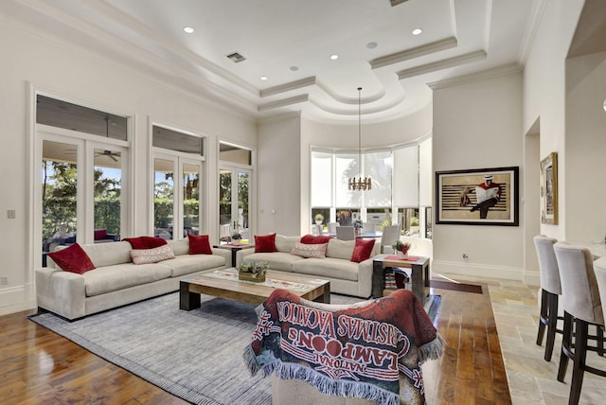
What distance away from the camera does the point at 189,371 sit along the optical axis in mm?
2420

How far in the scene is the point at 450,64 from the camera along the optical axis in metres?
5.42

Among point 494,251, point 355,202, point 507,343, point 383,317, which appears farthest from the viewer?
point 355,202

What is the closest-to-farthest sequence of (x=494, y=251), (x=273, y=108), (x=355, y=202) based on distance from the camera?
(x=494, y=251), (x=273, y=108), (x=355, y=202)

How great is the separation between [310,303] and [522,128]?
5673 millimetres

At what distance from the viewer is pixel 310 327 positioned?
1.50 m

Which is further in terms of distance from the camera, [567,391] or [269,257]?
[269,257]

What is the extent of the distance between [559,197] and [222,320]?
401cm

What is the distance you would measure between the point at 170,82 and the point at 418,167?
6020 mm

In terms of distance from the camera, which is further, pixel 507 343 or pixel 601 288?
pixel 507 343

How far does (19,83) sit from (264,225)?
216 inches

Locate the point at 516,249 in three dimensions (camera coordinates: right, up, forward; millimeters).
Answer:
(3794, -833, 5422)

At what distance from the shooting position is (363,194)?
882cm

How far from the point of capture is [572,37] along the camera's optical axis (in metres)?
2.82

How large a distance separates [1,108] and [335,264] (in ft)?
16.1

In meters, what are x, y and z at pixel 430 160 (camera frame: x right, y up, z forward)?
(3.10, 1.03, 7.44)

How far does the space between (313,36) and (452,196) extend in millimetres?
3892

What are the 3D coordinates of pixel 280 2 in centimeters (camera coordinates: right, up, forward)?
(-29, 262, 399)

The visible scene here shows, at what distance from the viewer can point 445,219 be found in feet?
19.8

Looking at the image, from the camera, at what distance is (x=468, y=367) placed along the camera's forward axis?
2.53 m

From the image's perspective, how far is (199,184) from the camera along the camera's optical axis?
690 centimetres

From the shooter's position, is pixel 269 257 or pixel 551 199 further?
pixel 269 257

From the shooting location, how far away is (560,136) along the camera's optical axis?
3291 millimetres
